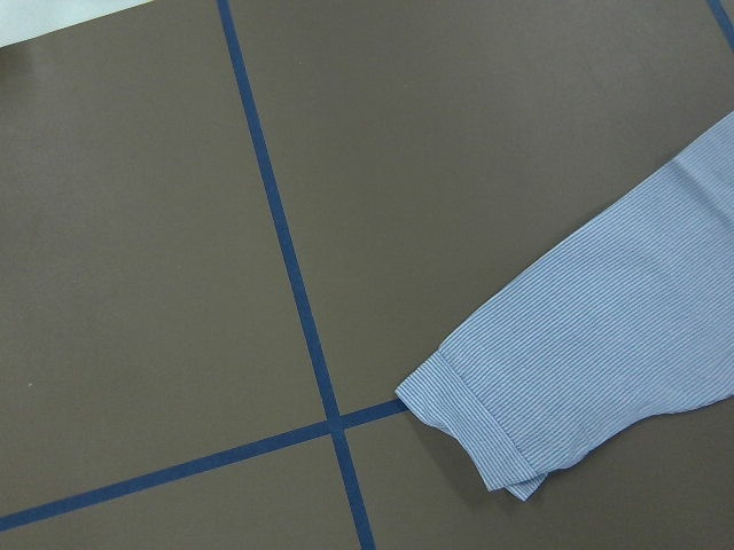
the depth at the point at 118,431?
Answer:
396 millimeters
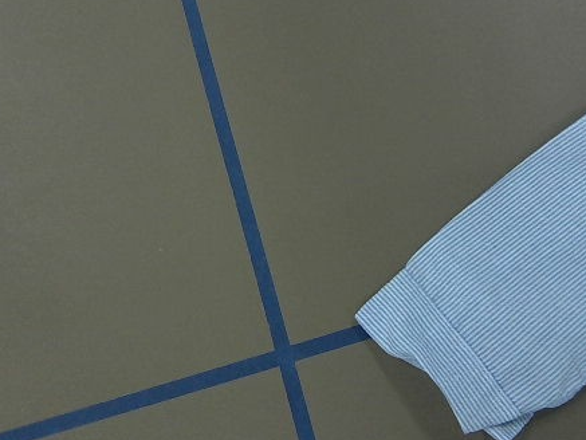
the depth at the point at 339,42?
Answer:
425 millimeters
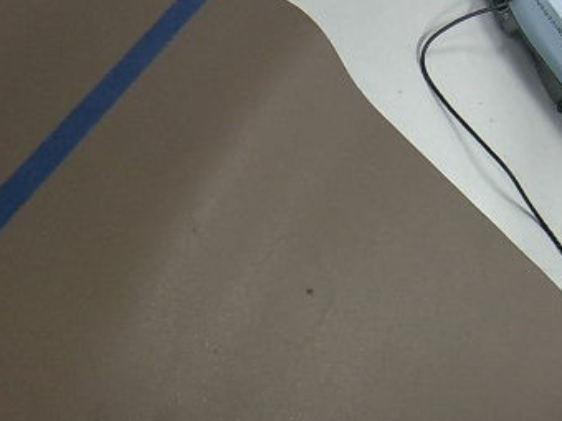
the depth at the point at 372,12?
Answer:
609 millimeters
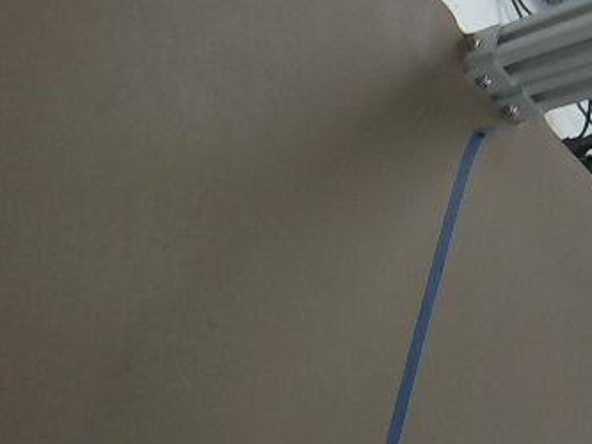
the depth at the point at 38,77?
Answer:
321 millimeters
